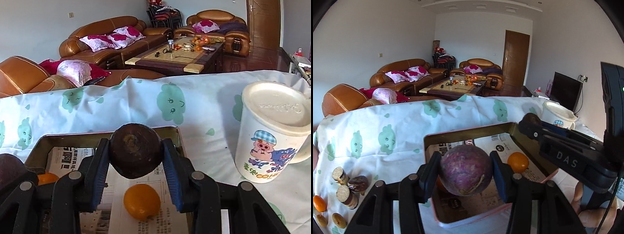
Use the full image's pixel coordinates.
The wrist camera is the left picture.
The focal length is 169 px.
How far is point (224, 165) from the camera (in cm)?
18.6
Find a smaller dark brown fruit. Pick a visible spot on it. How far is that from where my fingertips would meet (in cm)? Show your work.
Where the fingertips would meet: at (136, 146), depth ≈ 12.9 cm
Smaller dark brown fruit: at (136, 151), depth ≈ 10.5 cm
Forward = object depth - fingertip depth = 10.5 - 12.9 = -2.4 cm
Right of the fingertips ≈ 0.0 cm
Down from the fingertips ≈ -0.3 cm
Total distance = √(forward² + right² + down²) = √((-2.4)² + 0.0² + (-0.3)²) = 2.4 cm
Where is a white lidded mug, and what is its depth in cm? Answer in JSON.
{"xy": [275, 133], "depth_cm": 10.6}
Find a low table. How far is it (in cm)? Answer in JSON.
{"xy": [176, 58], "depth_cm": 154.3}
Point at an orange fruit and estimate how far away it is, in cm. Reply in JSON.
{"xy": [141, 202], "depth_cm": 13.7}
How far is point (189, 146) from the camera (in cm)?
22.5
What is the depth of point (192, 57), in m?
1.537
